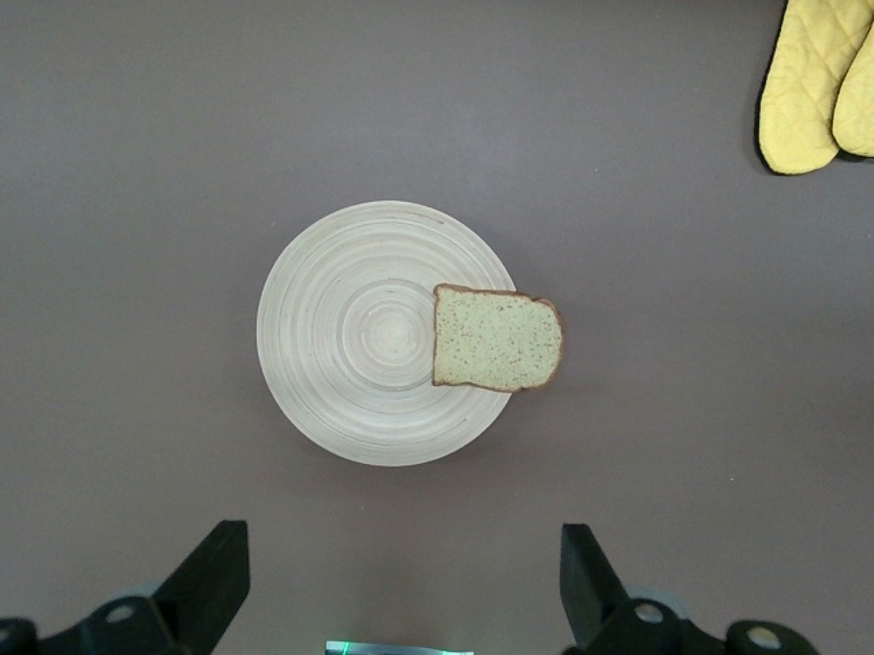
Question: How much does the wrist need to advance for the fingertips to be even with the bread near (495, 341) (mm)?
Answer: approx. 413mm

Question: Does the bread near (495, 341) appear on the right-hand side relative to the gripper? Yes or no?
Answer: yes

